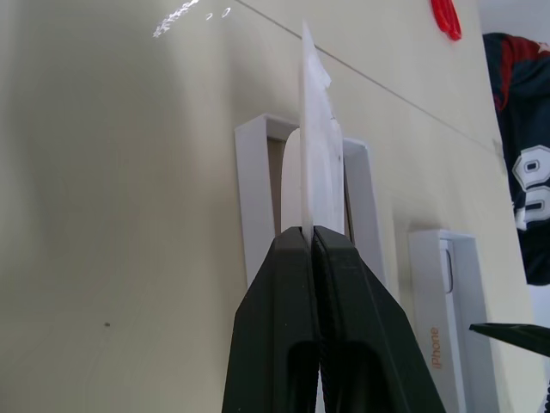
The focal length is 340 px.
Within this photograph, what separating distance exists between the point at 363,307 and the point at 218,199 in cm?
10.2

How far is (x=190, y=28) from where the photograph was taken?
0.16 metres

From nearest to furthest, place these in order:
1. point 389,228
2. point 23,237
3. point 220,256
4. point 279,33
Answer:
1. point 23,237
2. point 220,256
3. point 279,33
4. point 389,228

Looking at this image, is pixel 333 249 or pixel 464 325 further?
pixel 464 325

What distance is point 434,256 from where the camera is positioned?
0.27m

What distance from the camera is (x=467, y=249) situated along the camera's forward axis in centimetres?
32.0

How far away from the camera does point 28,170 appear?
103 mm

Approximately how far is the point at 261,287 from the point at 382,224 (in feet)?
0.66

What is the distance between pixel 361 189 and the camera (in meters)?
0.22

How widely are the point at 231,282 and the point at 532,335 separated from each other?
0.597 feet

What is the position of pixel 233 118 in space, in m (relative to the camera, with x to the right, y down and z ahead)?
(-0.020, -0.044, 0.166)

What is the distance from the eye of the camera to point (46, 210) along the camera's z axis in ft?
0.34

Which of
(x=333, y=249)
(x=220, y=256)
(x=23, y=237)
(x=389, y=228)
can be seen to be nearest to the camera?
(x=333, y=249)

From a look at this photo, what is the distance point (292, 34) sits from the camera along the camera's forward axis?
0.21 meters

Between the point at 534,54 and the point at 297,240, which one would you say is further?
the point at 534,54

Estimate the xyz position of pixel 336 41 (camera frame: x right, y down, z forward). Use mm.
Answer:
(45, -122, 248)

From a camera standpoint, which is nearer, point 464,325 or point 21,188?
point 21,188

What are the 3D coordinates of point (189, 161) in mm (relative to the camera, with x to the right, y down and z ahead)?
(-36, -20, 145)

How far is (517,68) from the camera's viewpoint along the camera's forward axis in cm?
73.7

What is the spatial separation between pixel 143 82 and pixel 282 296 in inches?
4.39

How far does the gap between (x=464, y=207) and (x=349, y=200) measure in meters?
0.25

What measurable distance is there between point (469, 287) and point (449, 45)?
33.4 cm

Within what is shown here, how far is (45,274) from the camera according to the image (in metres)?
0.10
